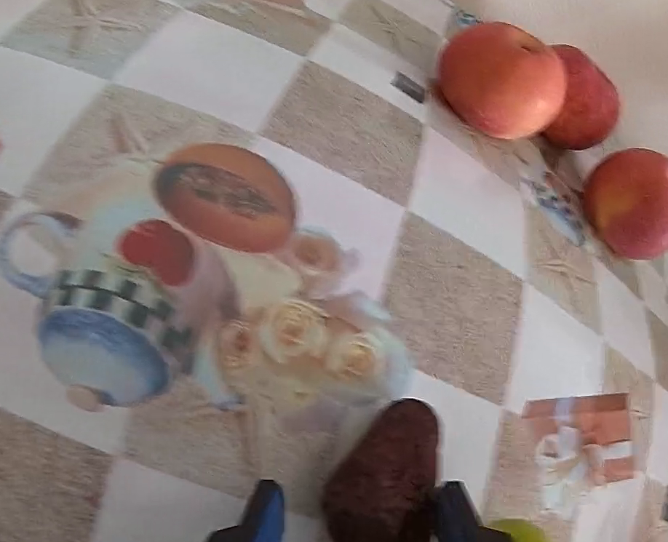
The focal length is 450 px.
Of pixel (83,257) and pixel (515,163), the shallower in depth is pixel (83,257).
The distance between the lens and pixel (388,21) is 25 centimetres.
Relative to the camera, pixel (450,260) sits at a depth of 18 centimetres.
In the depth comparison of pixel (613,506) and pixel (582,57), the closer one is pixel (613,506).
As the crow flies, pixel (388,21) to pixel (582,57) is 13 centimetres.
Between pixel (450,260) and pixel (515,163), the distance is 10 centimetres.
In this image, the depth of pixel (536,144) is roughly 27 centimetres.
